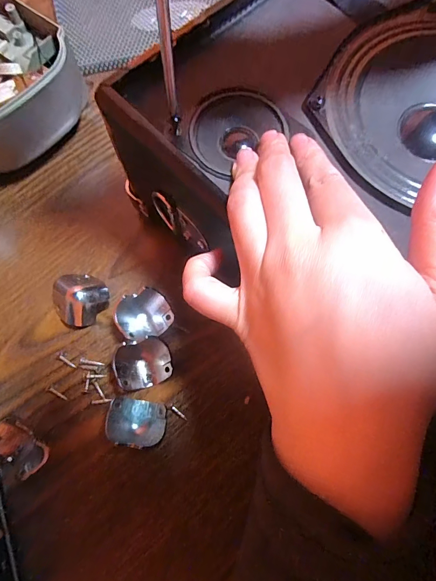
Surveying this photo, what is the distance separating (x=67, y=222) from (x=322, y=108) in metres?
0.190

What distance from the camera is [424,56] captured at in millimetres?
203

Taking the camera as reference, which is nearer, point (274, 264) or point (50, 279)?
point (274, 264)

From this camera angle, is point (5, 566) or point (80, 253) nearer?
point (5, 566)

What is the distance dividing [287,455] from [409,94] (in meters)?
0.208

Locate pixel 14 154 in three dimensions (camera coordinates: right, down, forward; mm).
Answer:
(-147, -95, 268)

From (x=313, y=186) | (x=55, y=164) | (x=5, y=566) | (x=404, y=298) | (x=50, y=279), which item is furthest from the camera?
(x=55, y=164)

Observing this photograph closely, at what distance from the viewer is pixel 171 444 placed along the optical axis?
207 mm

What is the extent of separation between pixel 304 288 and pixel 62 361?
0.599 ft

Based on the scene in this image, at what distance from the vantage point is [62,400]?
0.219 meters

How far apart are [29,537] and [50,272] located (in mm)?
173

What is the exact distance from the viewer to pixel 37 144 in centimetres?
27.4

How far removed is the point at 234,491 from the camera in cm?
19.6

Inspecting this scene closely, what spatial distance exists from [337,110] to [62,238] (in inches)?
7.86

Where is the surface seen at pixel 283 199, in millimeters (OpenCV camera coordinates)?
(25, -33, 134)

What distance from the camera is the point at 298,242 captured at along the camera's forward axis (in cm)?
12.4

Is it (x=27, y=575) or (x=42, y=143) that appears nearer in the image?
(x=27, y=575)

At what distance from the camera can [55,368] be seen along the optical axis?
22.7 cm

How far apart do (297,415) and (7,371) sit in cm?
20.2

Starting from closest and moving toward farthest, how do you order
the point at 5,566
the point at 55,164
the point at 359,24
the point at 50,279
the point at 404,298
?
1. the point at 404,298
2. the point at 5,566
3. the point at 359,24
4. the point at 50,279
5. the point at 55,164

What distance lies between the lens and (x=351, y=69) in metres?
0.198

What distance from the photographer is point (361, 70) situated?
19.9cm

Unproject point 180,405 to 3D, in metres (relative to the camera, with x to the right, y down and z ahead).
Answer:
(-0.025, 0.077, 0.217)
